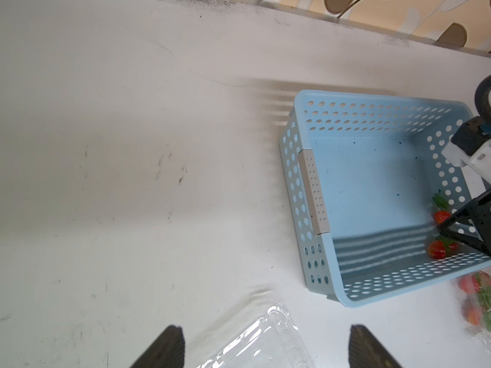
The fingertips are 17.8 centimetres off the tabletop.
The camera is 27.8 centimetres above the tabletop.
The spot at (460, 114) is 7.4 centimetres above the tabletop.
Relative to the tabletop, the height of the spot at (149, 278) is 0.0 centimetres.
